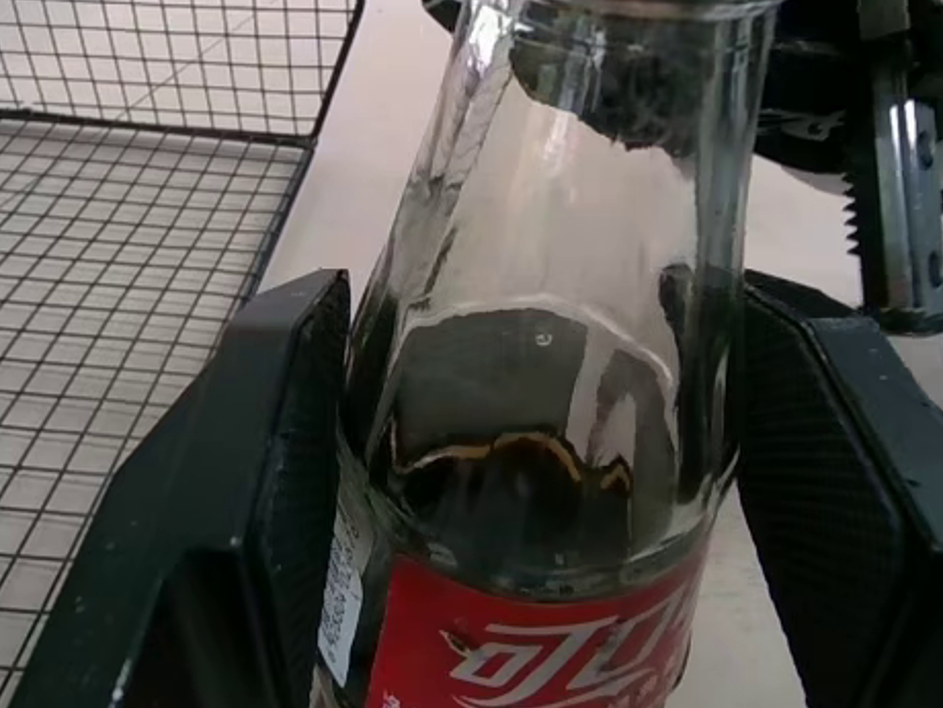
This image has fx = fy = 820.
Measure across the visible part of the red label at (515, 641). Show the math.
True size ≈ 3.5 cm
Edges: (380, 641), (687, 641)
Size in pixels = 687 - 380 = 307 px
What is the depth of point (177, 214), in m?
0.316
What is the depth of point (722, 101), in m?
0.075
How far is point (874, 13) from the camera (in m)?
0.127
